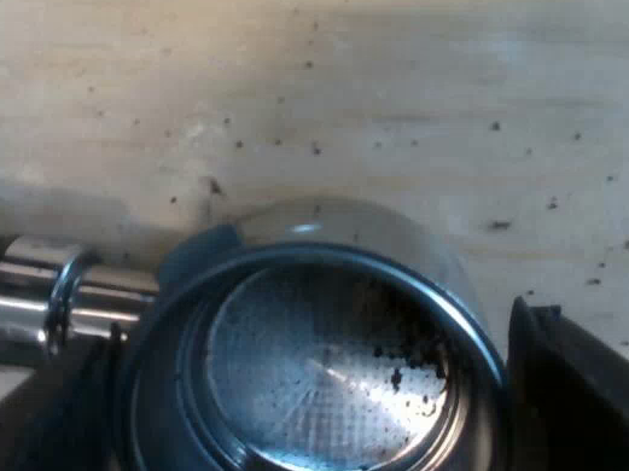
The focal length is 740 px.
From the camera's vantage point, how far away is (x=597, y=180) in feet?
0.413

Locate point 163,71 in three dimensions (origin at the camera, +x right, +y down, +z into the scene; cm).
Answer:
(-2.7, -3.0, 13.4)

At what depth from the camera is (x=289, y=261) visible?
0.344ft

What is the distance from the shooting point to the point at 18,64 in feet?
0.455

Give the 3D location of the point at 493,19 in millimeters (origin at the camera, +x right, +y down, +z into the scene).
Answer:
(29, -35, 121)

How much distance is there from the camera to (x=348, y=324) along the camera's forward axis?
0.432ft

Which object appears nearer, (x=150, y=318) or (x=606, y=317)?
(x=150, y=318)

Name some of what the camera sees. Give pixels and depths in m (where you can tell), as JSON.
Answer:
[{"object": "table", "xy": [295, 71], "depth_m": 0.129}, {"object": "holder", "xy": [318, 233]}, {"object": "loose grounds", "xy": [409, 367], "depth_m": 0.131}]

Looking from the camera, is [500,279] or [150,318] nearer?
[150,318]

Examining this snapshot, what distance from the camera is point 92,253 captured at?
142mm

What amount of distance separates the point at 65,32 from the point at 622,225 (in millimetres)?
104

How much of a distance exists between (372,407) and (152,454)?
41 mm

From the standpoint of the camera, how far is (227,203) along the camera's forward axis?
0.457 ft

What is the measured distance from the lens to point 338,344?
5.24 inches

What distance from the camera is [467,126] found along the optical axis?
0.416 feet

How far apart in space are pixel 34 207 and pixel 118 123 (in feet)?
0.086
